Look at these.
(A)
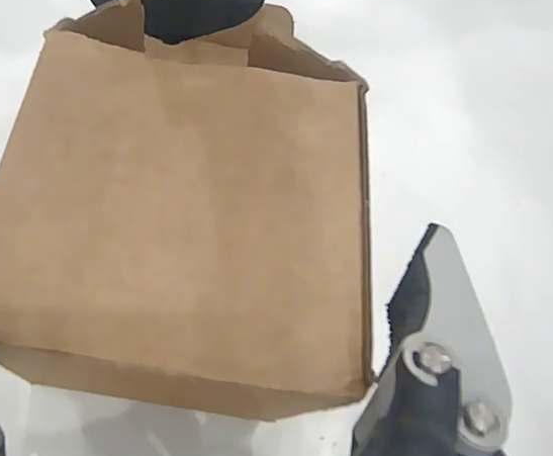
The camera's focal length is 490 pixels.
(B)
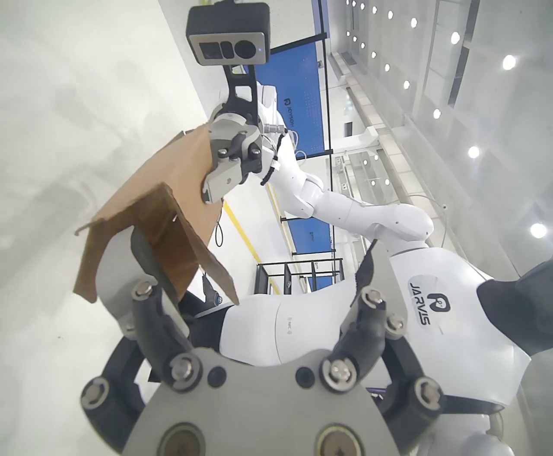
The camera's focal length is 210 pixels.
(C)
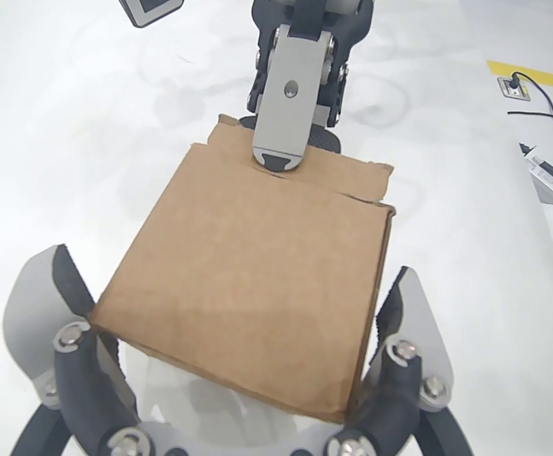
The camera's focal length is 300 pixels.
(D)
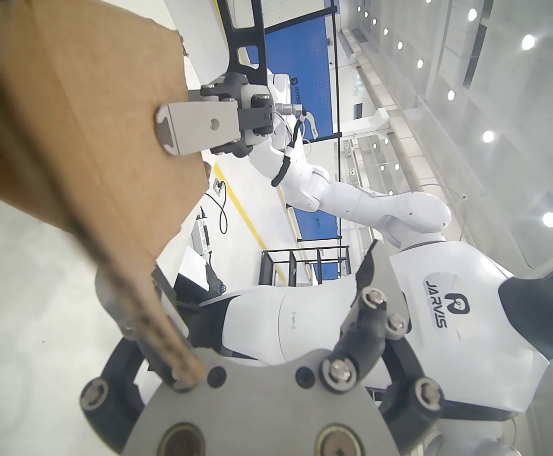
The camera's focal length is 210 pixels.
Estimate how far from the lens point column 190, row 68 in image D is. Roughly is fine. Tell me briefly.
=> Estimated at 49 centimeters.
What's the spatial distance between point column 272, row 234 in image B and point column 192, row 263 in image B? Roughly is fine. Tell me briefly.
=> ~347 centimeters
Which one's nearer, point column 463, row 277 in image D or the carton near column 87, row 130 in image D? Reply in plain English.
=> The carton near column 87, row 130 in image D, by the look of it.
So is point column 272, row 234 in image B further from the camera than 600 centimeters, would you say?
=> No
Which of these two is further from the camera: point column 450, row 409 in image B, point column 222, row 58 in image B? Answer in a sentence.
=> It would be point column 450, row 409 in image B.
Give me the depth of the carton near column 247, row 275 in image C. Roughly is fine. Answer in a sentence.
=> I'd estimate 10 centimeters.
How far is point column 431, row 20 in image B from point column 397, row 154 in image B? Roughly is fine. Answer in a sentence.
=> It comes to 252 centimeters.
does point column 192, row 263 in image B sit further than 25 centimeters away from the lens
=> No
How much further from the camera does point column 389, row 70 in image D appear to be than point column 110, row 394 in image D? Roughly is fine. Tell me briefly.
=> By about 476 centimeters.
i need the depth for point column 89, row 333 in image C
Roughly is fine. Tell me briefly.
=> Roughly 7 centimeters from the viewpoint.
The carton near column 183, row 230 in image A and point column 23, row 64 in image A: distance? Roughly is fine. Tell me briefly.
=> Straight line: 16 centimeters.
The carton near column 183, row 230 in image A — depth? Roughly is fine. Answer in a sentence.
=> I'd estimate 10 centimeters.
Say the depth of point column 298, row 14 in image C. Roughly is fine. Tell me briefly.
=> About 12 centimeters from the camera.
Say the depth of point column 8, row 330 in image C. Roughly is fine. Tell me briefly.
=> 7 centimeters or so.
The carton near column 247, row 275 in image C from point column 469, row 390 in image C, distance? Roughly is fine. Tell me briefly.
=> Somewhere around 16 centimeters.
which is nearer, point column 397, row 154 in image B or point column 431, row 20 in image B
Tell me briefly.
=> point column 431, row 20 in image B
